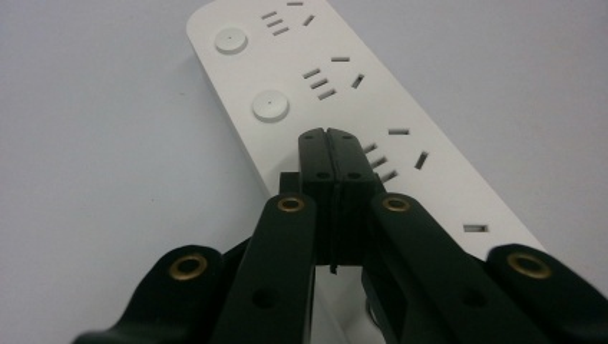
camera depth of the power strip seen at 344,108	123 mm
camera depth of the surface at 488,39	175 mm
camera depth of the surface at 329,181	81 mm
